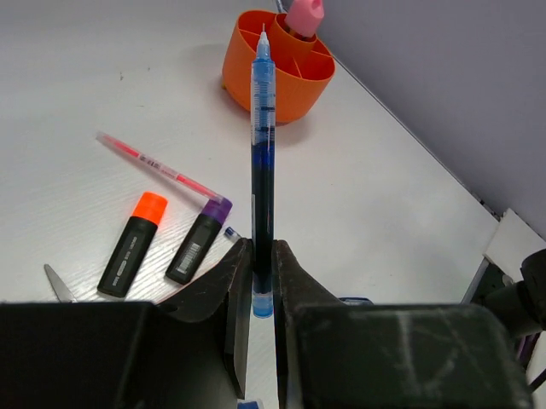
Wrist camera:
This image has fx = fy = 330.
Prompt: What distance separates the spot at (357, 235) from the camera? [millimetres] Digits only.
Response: 445

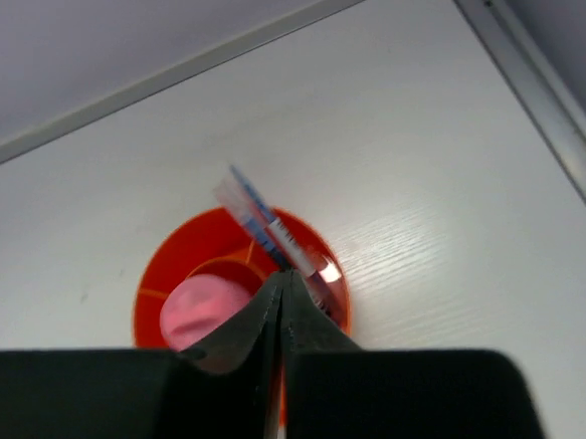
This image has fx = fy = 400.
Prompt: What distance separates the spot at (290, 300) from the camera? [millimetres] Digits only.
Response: 110

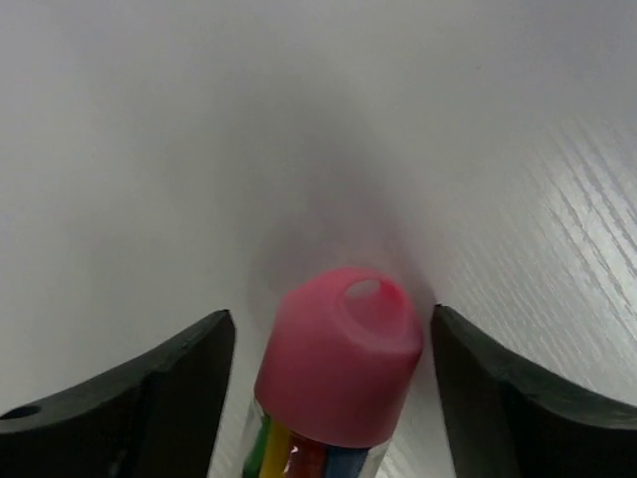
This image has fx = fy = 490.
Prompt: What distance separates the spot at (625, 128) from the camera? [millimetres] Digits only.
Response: 133

